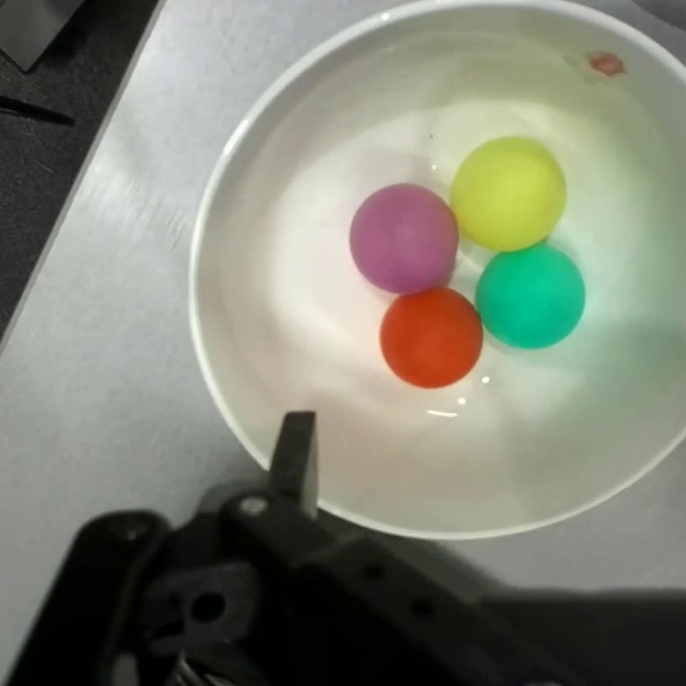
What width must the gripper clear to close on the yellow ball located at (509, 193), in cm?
~4.2cm.
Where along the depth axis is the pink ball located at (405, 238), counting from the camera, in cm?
~25.7cm.
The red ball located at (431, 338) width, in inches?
~1.6in.
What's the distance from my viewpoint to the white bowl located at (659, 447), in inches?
~9.6in.
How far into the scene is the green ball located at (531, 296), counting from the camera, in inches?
~10.3in.
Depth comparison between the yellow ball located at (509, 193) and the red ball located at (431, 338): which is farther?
The red ball.
